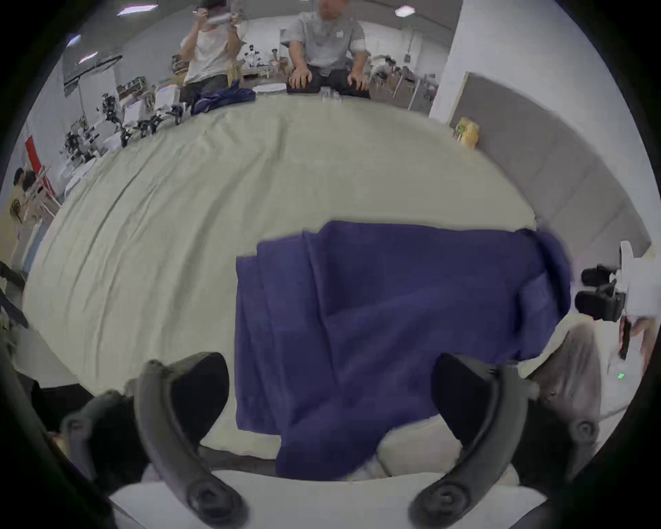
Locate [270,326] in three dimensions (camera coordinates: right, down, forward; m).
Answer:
(-0.054, 0.055, 0.165)

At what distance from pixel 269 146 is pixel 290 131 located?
0.096m

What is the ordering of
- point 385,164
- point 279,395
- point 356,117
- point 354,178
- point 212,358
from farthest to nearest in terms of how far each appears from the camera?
point 356,117 > point 385,164 > point 354,178 > point 279,395 > point 212,358

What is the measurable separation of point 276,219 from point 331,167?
0.502ft

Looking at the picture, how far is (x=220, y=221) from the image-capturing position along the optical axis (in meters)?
0.227

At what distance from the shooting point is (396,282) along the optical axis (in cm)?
20.3

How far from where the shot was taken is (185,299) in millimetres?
171

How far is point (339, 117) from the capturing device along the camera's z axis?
1.607 ft

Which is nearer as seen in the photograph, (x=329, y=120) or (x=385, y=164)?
(x=385, y=164)

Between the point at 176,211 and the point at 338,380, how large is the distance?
0.312 metres

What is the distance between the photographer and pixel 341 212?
258 millimetres

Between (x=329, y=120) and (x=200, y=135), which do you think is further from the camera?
(x=329, y=120)

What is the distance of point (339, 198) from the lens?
0.897ft

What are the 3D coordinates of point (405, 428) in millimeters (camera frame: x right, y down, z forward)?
(71, 154, 133)

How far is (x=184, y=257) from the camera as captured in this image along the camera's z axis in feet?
0.638

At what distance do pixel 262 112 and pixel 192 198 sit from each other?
454 mm

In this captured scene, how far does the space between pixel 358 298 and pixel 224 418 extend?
17.3 cm

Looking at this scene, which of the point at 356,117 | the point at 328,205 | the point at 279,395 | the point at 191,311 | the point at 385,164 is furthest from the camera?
the point at 356,117

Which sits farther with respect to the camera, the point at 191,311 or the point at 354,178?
the point at 354,178

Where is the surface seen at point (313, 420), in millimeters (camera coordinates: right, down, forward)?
(-14, 127, 127)

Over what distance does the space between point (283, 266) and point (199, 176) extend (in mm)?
259

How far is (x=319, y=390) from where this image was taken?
0.141 metres

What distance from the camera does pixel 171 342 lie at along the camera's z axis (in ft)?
0.474
